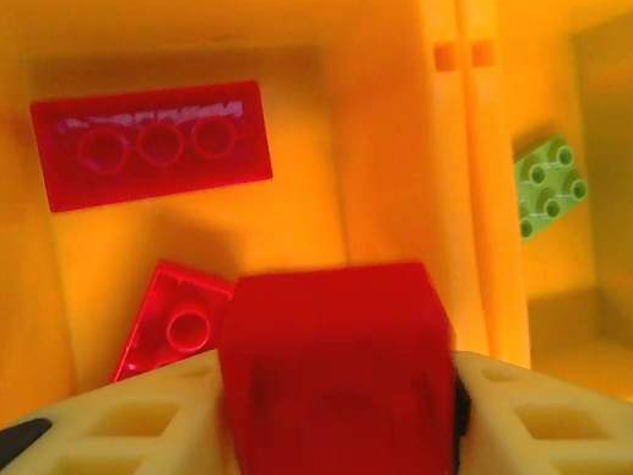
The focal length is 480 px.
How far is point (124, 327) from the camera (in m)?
0.161
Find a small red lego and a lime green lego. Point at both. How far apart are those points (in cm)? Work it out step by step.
Small red lego: pixel (184, 306), depth ≈ 14.9 cm
Lime green lego: pixel (552, 187), depth ≈ 20.3 cm
Offset in the image plane ≈ 14.3 cm
Depth offset = 20.3 - 14.9 = 5.4 cm
Straight-line distance = sqrt(offset in the image plane^2 + depth offset^2) = sqrt(14.3^2 + 5.4^2) = 15.3 cm
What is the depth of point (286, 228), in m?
0.178
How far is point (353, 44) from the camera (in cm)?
15.0
